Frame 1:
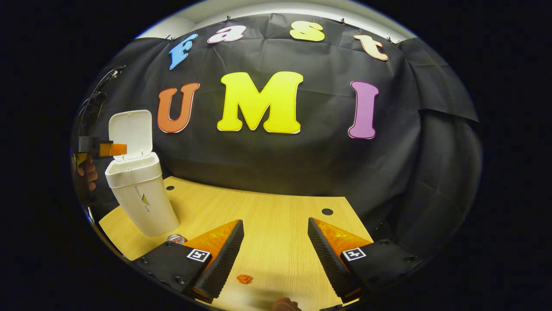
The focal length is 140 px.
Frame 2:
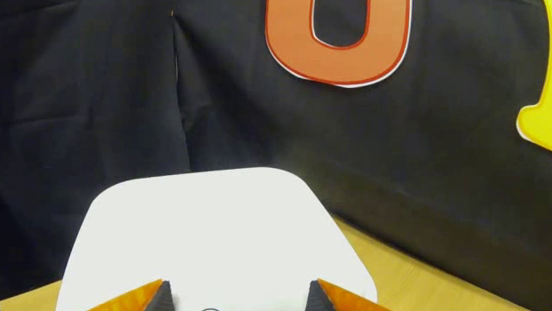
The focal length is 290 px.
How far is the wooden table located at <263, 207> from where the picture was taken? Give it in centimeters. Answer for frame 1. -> 58.9 centimeters
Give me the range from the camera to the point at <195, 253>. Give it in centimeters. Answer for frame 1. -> 6.2 centimeters
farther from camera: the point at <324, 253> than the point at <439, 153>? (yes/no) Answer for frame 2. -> no
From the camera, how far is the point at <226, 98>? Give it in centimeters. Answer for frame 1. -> 52.2 centimeters
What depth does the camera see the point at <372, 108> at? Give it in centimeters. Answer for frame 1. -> 47.6 centimeters
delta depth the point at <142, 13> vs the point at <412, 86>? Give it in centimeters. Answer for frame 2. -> 24.0 centimeters
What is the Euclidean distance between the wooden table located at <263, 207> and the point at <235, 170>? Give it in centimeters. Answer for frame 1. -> 23.8 centimeters
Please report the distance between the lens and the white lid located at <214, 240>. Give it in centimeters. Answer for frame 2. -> 17.7 centimeters
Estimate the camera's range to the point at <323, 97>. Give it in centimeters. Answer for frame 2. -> 45.9 centimeters
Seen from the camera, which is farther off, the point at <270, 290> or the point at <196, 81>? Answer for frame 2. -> the point at <196, 81>
